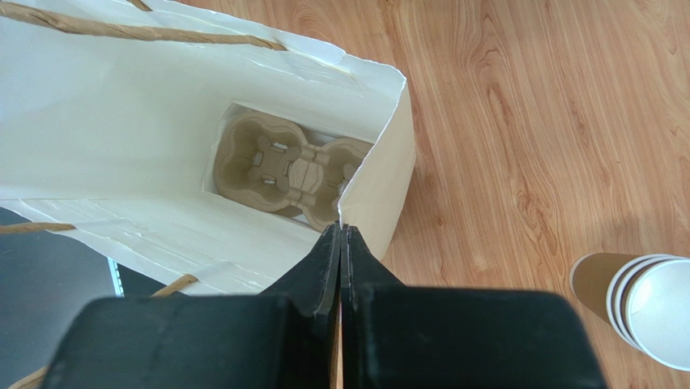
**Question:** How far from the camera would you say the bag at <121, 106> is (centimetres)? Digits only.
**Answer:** 28.5

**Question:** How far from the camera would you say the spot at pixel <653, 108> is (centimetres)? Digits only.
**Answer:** 38.9

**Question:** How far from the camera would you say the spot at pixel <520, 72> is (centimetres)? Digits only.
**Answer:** 40.6

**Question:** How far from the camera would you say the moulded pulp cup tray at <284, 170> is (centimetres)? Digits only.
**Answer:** 41.3

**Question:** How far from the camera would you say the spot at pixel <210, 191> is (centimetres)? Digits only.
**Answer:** 41.3

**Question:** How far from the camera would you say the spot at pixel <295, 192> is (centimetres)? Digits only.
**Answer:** 40.2

